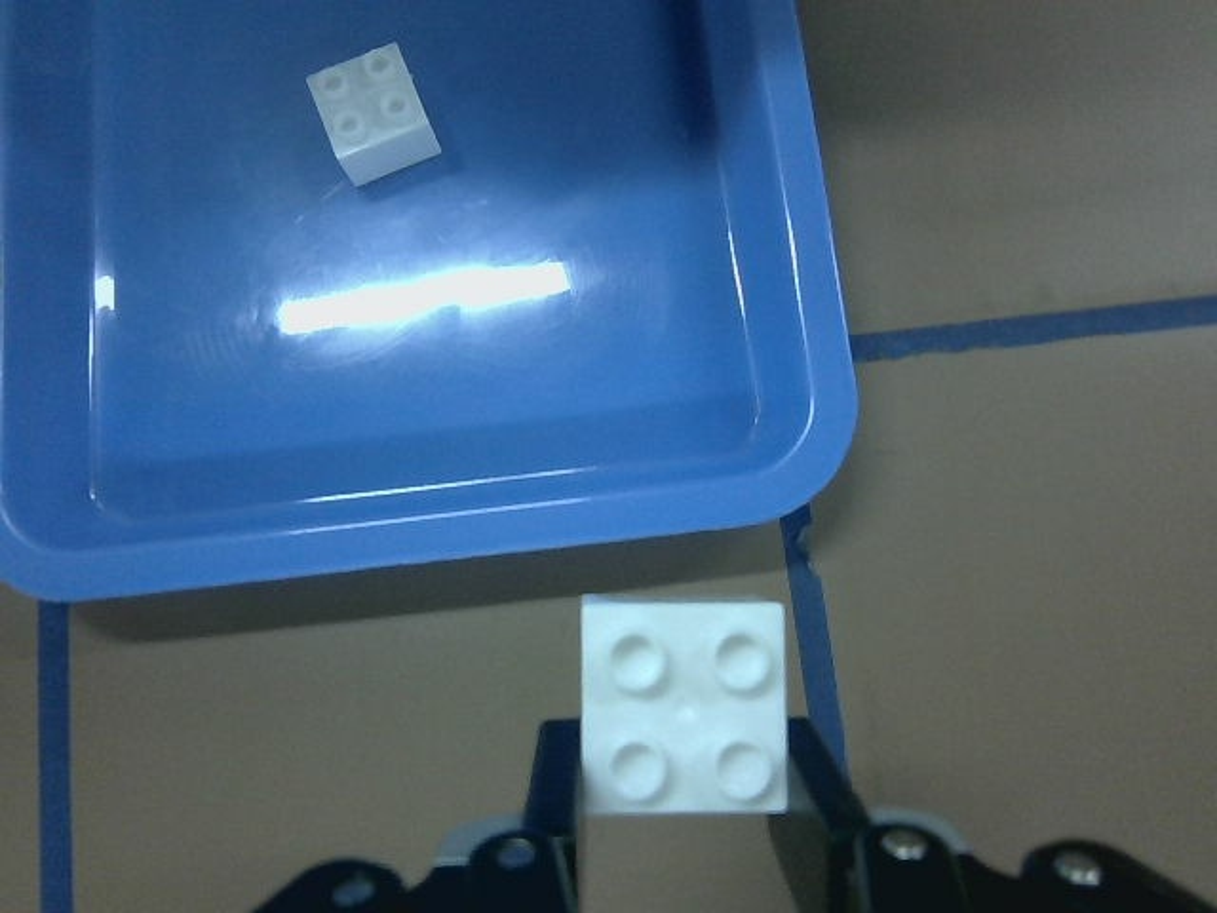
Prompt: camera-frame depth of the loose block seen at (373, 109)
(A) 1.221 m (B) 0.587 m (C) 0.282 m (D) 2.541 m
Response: C

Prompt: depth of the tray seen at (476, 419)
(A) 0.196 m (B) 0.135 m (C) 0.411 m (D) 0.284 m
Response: D

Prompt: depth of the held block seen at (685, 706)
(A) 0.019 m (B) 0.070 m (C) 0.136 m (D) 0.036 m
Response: C

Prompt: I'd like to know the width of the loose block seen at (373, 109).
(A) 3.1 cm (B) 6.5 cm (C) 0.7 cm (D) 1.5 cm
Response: A

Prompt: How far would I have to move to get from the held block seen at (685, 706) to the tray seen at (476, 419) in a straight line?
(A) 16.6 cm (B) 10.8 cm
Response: A

